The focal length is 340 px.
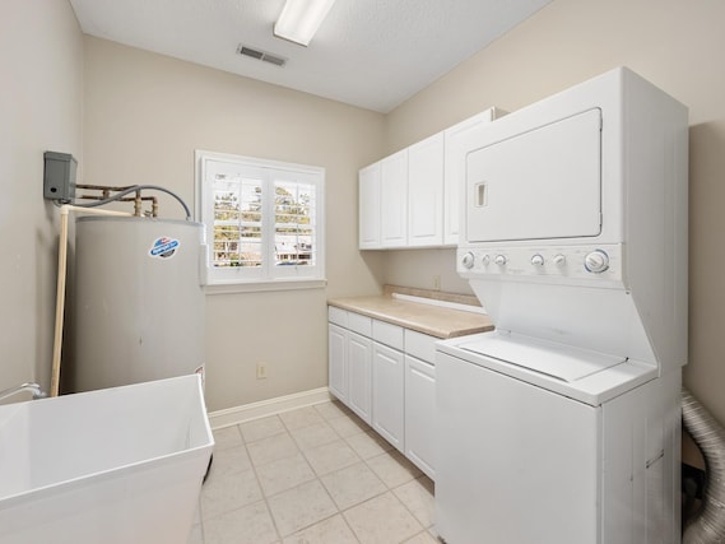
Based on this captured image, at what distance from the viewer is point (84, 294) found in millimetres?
1744

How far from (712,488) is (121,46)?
3.93 meters

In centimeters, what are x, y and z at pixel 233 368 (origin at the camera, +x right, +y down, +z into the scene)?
(-102, 77, 275)

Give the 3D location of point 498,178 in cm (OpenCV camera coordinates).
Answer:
(59, -40, 142)

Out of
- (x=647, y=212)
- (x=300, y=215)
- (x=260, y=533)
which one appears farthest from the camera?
(x=300, y=215)

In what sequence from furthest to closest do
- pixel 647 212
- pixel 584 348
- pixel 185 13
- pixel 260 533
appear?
pixel 185 13 > pixel 260 533 > pixel 584 348 > pixel 647 212

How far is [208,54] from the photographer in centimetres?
248

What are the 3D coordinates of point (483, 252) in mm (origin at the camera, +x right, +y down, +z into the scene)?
(547, -86, 1489)

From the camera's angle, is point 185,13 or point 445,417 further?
point 185,13

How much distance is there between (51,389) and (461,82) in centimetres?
309

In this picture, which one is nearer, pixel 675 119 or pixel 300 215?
pixel 675 119

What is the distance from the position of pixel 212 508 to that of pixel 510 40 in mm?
3271

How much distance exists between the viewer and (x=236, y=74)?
8.99ft

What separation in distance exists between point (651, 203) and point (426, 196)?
4.52 feet

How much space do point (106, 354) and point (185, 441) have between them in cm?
87

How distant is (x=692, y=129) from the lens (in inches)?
53.0

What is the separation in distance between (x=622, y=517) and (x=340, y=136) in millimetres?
3153

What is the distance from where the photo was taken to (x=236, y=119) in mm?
2749

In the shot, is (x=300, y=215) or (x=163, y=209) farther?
(x=300, y=215)

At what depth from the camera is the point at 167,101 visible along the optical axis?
2.52 metres

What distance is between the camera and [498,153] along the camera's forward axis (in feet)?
4.65

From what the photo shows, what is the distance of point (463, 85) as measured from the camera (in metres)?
2.51

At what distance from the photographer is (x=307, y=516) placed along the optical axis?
5.72 ft
